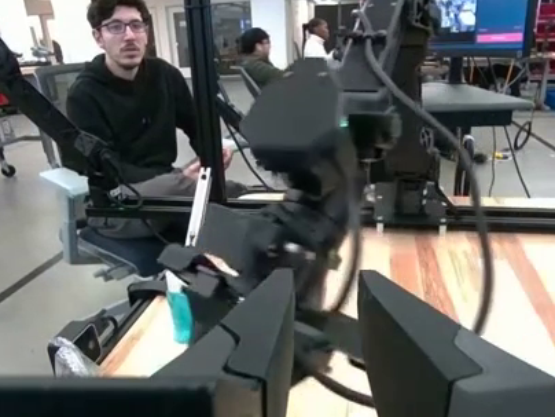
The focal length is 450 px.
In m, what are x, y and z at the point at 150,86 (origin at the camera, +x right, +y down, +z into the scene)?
(-0.469, -0.452, 1.662)

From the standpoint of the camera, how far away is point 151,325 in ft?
1.852

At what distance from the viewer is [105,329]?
0.523 meters

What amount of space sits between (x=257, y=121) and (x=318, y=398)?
0.293 metres

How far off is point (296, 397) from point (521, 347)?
0.263m

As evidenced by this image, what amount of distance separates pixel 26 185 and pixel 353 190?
457.9cm

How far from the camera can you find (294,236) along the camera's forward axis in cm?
28.2

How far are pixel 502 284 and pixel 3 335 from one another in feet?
7.134

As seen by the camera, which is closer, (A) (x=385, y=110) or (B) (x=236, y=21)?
(A) (x=385, y=110)

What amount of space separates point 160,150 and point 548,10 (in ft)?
17.811

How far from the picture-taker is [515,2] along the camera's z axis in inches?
37.79

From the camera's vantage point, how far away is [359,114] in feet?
1.076

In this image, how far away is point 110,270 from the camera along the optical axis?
5.522 feet

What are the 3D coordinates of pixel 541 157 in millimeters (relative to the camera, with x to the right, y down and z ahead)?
(2625, -504, 4381)

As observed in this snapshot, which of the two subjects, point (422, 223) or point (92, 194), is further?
point (92, 194)

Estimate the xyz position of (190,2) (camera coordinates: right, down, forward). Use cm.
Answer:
(-14.4, -34.0, 74.0)

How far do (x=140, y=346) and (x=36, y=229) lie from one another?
10.297 ft

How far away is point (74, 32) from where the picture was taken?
14.147ft

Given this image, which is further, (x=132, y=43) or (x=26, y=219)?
(x=26, y=219)

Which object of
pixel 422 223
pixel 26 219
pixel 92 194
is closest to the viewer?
pixel 422 223

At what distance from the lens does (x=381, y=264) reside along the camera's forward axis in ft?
2.247

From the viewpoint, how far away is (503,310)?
0.560m

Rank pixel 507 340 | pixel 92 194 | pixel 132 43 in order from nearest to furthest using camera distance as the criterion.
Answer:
pixel 507 340, pixel 92 194, pixel 132 43
